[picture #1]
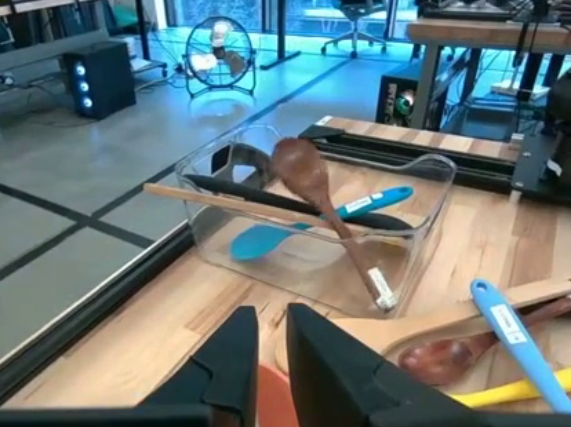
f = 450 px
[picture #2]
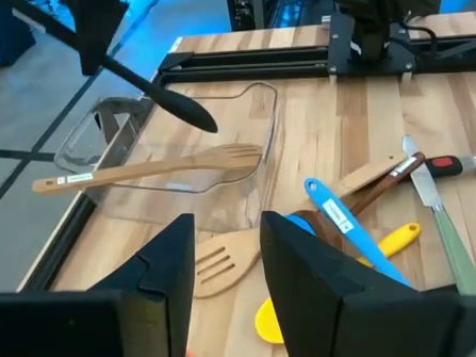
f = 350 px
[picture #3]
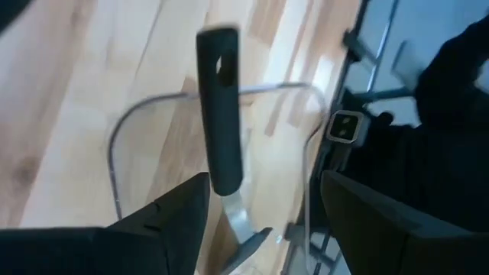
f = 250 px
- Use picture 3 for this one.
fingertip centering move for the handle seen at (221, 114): left 2.3 cm, up 2.4 cm
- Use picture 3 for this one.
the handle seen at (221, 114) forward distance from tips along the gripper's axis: 2.8 cm
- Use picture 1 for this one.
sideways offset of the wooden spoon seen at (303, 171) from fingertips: right 5.9 cm
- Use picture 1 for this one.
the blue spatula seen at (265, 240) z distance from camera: 47.6 cm
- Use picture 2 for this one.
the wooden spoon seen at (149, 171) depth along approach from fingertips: 29.0 cm
